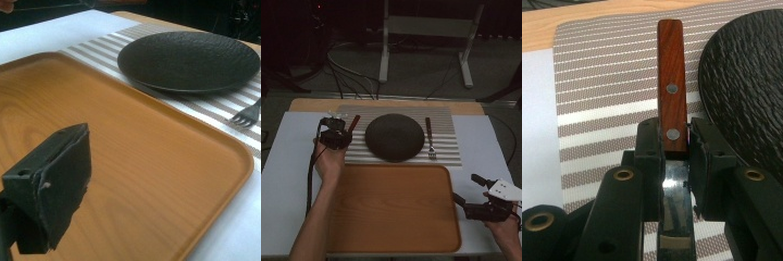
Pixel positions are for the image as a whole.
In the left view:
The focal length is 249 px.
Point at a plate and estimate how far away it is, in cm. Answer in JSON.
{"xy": [187, 61], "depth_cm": 38.7}
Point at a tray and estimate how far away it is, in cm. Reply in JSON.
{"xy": [97, 147], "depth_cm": 24.8}
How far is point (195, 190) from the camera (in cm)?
20.6
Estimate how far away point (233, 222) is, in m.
0.19
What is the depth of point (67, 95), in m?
0.32
